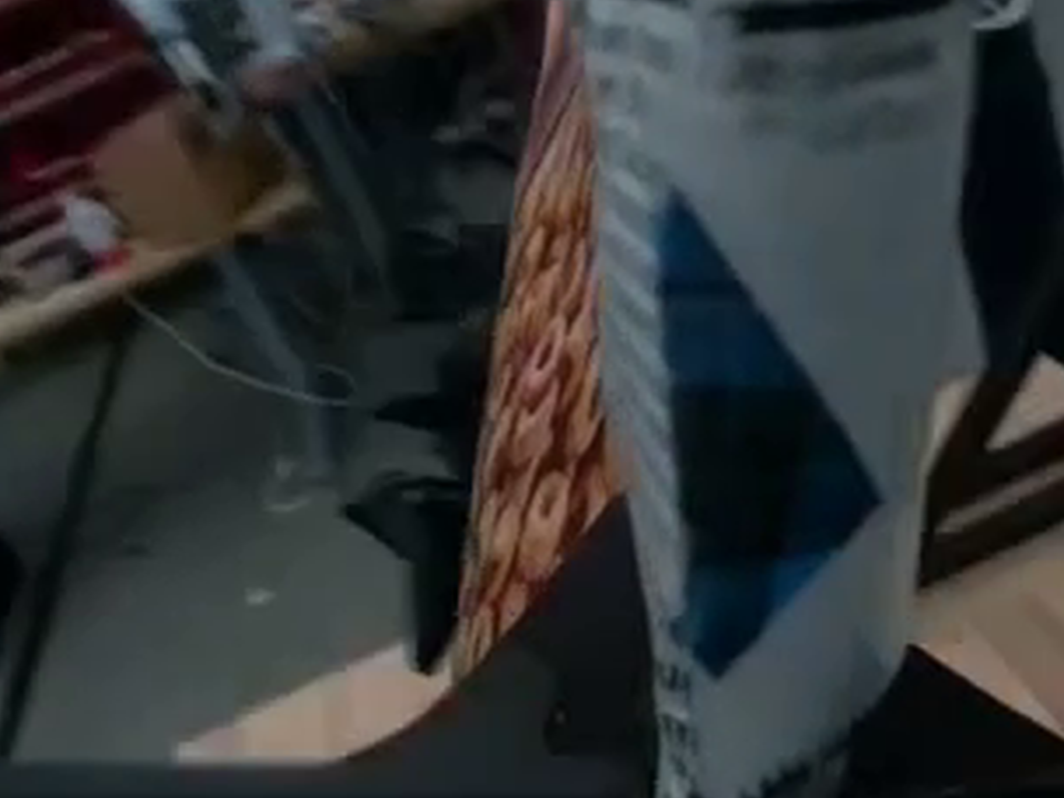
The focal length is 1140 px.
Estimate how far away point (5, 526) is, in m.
3.270
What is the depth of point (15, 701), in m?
2.533
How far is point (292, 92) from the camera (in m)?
2.462
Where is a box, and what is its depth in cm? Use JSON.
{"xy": [187, 176], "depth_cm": 250.6}
